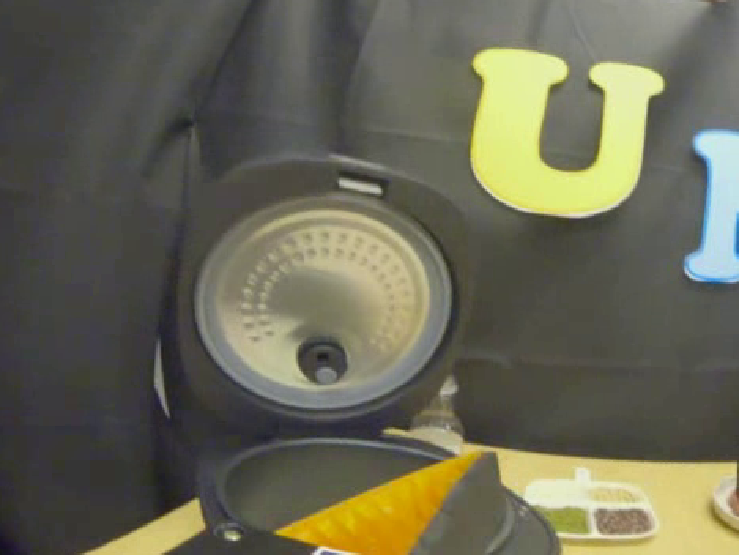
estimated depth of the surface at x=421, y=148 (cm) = 84.9
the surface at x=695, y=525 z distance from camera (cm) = 47.6
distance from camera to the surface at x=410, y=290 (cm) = 43.6
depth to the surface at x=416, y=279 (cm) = 42.9
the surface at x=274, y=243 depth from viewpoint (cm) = 37.9
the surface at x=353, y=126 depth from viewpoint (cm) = 87.6
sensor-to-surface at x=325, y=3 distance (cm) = 90.5
